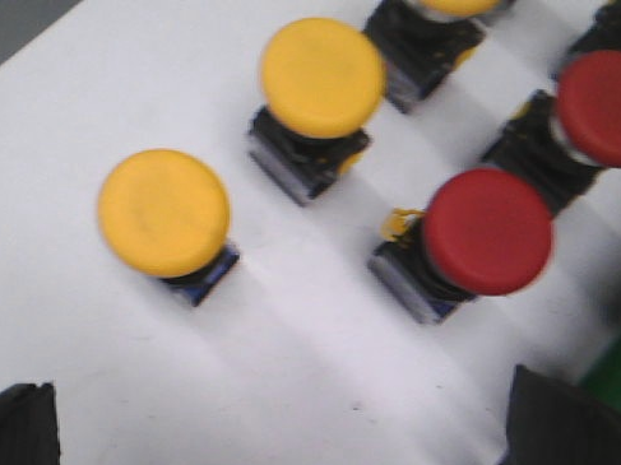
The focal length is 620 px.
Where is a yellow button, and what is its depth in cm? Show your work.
Location: (323, 69)
Edges: (262, 78), (384, 78)
Size in pixels = 384 - 262 = 122 px
Actual size ≈ 3.7 cm
Distance = focal length · actual size / size in pixels = 620 · 3.7 / 122 = 18.8 cm
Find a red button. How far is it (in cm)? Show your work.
Location: (487, 223)
Edges: (432, 204), (546, 260)
Size in pixels = √((546 - 432)² + (260 - 204)²) = 127 px
Actual size ≈ 3.7 cm
Distance = focal length · actual size / size in pixels = 620 · 3.7 / 127 = 18.1 cm
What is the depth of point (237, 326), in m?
0.244
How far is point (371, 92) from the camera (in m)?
0.187
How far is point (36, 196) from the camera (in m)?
0.247
